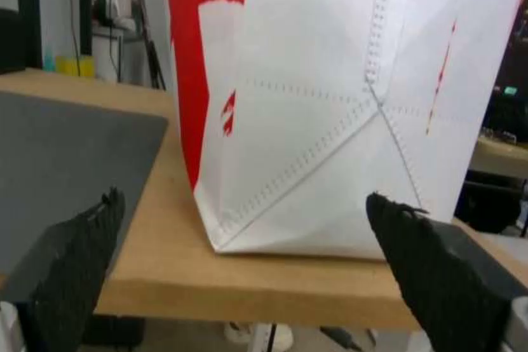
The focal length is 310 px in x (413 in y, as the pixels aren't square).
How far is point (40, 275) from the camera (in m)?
0.08
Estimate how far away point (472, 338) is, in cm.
8.1
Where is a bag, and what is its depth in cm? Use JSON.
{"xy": [313, 134], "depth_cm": 20.8}
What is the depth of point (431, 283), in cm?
9.6
